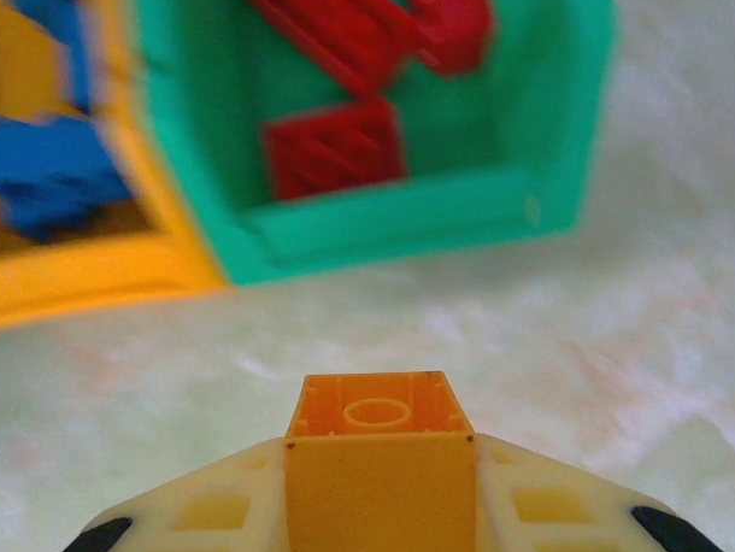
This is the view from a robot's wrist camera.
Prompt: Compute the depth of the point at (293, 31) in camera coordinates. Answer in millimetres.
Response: 185

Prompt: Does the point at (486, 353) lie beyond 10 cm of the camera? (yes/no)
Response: Yes

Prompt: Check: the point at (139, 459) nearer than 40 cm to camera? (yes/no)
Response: Yes

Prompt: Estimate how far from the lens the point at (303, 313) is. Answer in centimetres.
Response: 19.4

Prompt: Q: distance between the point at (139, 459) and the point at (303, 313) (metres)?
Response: 0.093

